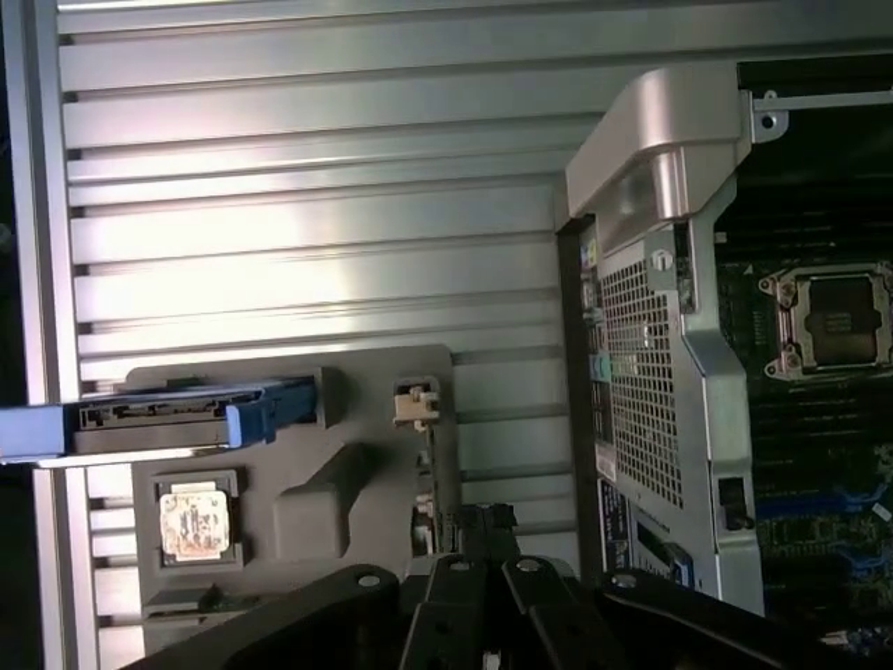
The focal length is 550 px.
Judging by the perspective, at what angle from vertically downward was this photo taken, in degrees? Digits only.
2

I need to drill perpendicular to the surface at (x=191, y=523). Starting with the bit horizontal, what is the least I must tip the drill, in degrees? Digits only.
89

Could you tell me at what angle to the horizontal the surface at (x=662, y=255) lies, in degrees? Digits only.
19

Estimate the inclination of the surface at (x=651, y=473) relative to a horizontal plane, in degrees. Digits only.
89

